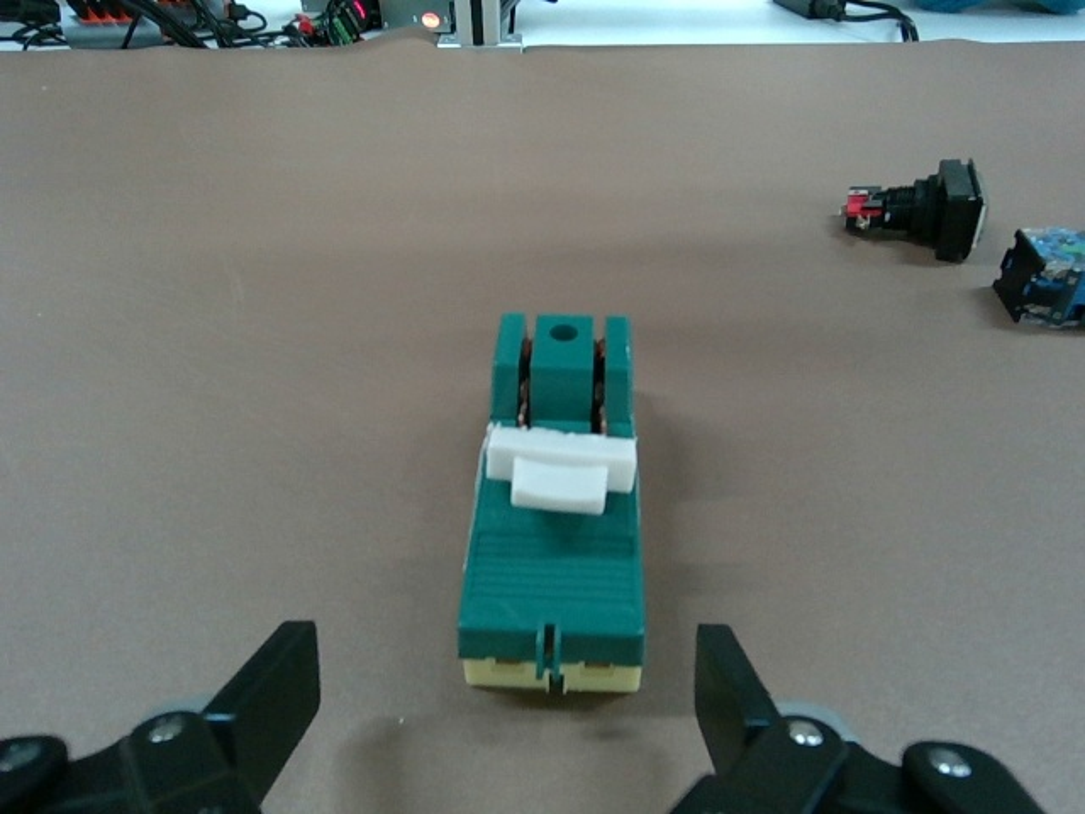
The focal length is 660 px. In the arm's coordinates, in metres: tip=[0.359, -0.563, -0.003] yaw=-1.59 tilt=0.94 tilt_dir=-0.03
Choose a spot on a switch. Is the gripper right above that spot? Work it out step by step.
Switch: at (555, 526)
Spot straight below the gripper: (506, 662)
Error right in the image ≈ 0.013 m
Error up in the image ≈ 0.022 m
Image right, in the arm's axes = (cos(yaw), sin(yaw)) = (cos(-1.59), sin(-1.59)) = (-0.019, -1.000)
Image up, in the arm's axes = (-sin(yaw), cos(yaw)) = (1.000, -0.019)
Move = error right * image right + error up * image up = 0.013 * (-0.019, -1.000) + 0.022 * (1.000, -0.019) = (0.022, -0.013) m
New position = tip + move = (0.359, -0.563) + (0.022, -0.013) = (0.381, -0.576) m
Length of the move = sqrt(0.022^2 + (-0.013)^2) = 0.026 m
Lined up (within 0.02 m)? 0.026 >= 0.02, so no
